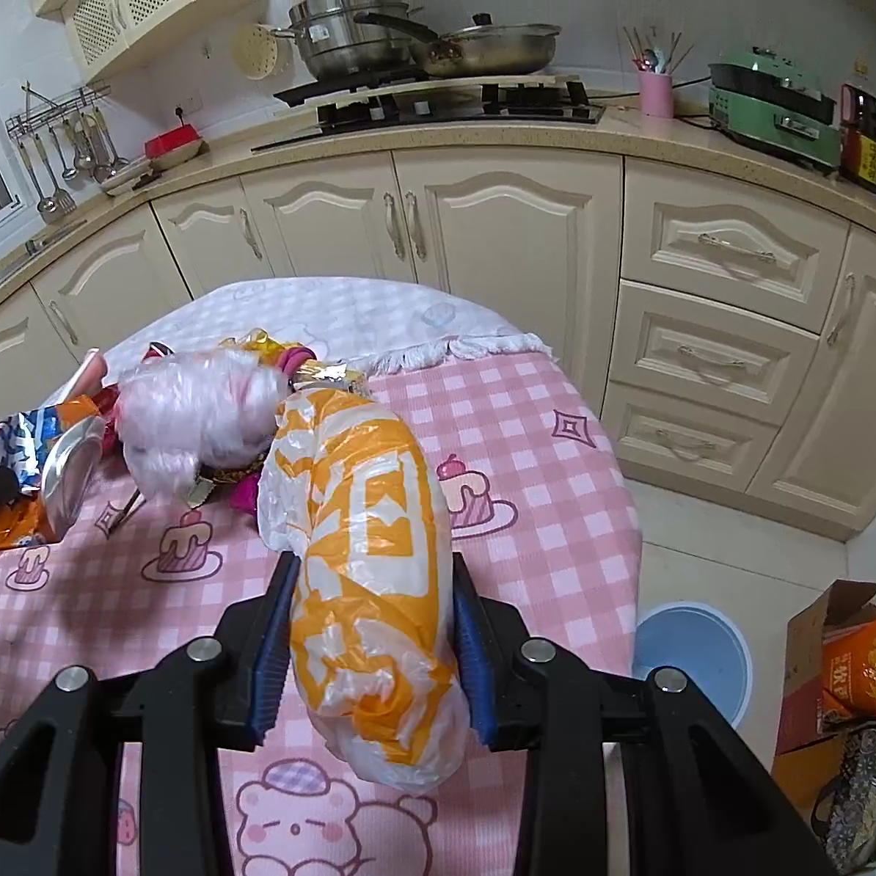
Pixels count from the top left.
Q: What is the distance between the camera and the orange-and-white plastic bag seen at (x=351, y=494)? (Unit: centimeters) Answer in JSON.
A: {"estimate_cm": 10.9}
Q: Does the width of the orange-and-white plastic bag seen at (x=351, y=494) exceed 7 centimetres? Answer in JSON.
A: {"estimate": false}
